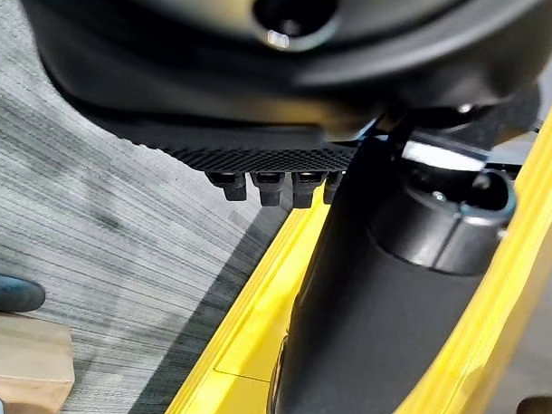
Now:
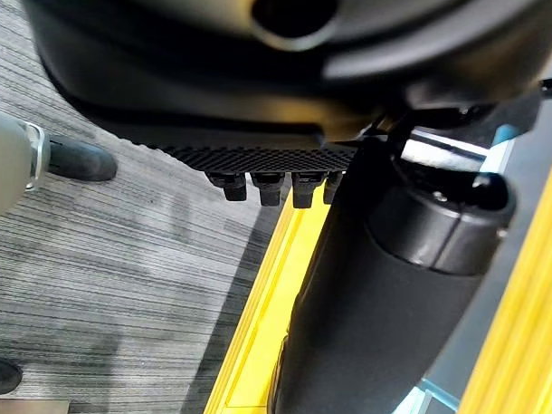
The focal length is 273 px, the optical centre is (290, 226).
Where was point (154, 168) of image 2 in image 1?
hidden
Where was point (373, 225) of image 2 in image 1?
on the gripper
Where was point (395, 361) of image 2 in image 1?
on the gripper
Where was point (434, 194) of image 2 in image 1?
on the gripper
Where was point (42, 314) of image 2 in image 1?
[53, 260]
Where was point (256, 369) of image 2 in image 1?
[244, 342]
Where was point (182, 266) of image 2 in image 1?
[187, 243]
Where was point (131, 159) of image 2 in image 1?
hidden
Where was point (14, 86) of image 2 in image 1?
hidden
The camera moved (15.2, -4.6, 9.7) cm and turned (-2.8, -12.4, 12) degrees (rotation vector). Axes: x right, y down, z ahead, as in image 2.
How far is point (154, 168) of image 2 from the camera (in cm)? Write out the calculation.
Match in image 1: hidden, so can't triangulate
Estimated depth ~ 55.6 cm
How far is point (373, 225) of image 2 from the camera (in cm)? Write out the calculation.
Match in image 1: it moves with the camera, so can't triangulate
Estimated depth ~ 6.1 cm
